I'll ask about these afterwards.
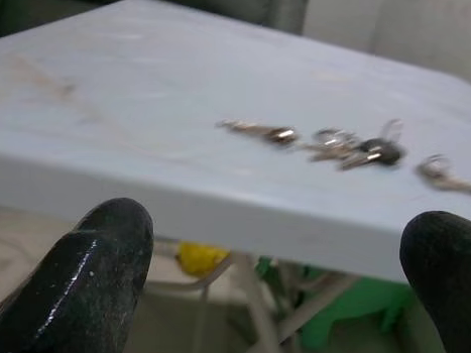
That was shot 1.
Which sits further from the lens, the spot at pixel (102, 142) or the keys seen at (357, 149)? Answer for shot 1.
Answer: the keys seen at (357, 149)
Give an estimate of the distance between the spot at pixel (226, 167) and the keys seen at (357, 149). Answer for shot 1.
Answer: approx. 14.1cm
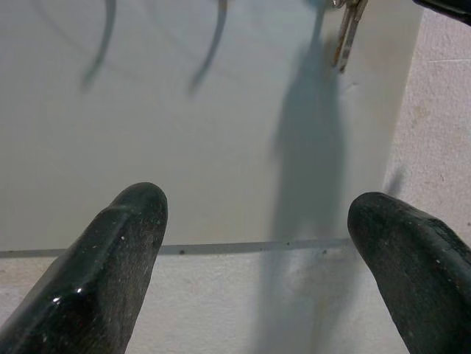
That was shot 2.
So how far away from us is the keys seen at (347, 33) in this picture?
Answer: approx. 19.0cm
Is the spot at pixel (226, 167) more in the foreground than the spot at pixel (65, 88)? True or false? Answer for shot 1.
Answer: true
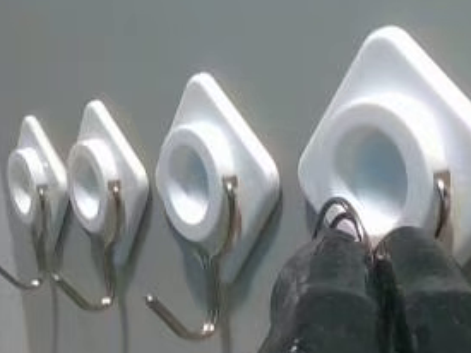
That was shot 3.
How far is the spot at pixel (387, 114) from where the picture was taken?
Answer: approx. 11.9cm
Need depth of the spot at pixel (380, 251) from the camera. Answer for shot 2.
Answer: approx. 8.4cm
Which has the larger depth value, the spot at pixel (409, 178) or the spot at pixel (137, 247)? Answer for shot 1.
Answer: the spot at pixel (409, 178)
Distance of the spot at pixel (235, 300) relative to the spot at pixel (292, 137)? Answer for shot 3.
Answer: approx. 4.9cm
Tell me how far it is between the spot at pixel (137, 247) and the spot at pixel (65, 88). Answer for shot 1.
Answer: approx. 32.3cm
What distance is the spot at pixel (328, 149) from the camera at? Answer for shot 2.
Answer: approx. 21.9cm
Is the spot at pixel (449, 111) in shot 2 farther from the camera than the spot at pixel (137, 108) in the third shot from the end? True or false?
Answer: false
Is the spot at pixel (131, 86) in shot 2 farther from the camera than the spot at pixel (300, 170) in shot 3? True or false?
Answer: true
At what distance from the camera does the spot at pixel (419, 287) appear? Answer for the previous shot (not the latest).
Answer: approx. 6.7cm
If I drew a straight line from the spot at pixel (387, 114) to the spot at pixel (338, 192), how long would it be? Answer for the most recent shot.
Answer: approx. 2.1cm
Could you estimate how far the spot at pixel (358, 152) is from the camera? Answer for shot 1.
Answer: approx. 36.9cm
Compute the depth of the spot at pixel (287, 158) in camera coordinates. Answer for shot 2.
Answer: approx. 21.7cm
